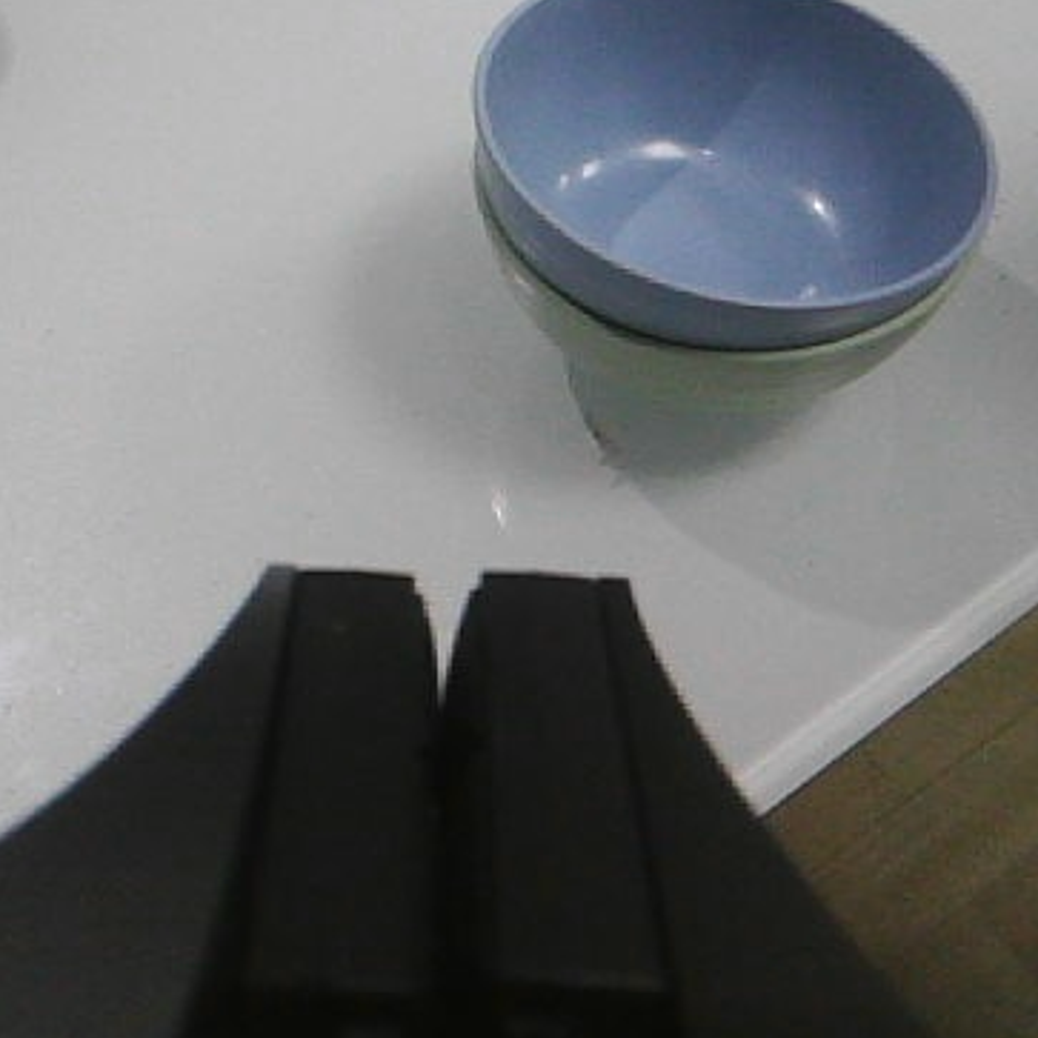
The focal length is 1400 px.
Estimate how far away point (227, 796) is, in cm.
8.2
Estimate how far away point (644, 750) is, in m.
0.091
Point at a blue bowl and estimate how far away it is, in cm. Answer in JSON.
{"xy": [722, 155], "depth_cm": 42.2}
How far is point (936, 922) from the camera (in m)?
1.044
